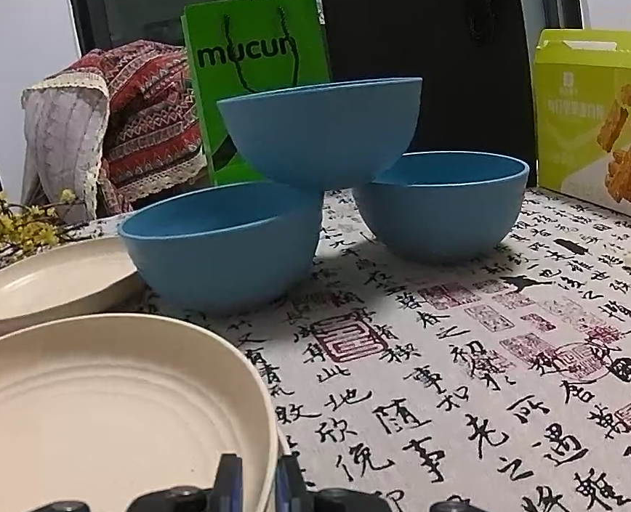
> Which is the far one, the spot at (x=120, y=113) or the spot at (x=581, y=252)?
spot at (x=120, y=113)
> The spot at (x=417, y=324) is less than 14 cm from camera, true? Answer yes or no.
No
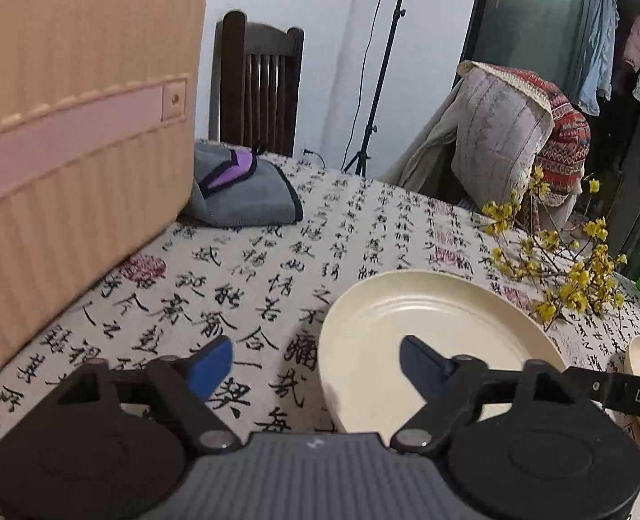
> Which is the far one, the spot at (x=53, y=183) or the spot at (x=387, y=159)?
spot at (x=387, y=159)
> The spot at (x=99, y=317) is less than 40 cm from camera, true? Answer yes or no.
Yes
